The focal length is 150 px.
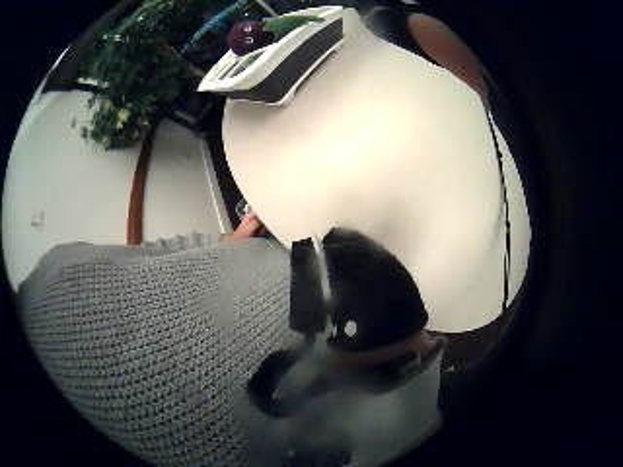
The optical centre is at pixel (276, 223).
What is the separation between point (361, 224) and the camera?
0.170m

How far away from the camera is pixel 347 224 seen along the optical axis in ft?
0.592

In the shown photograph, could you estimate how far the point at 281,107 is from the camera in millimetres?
263

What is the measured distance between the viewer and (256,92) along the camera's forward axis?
0.681 ft
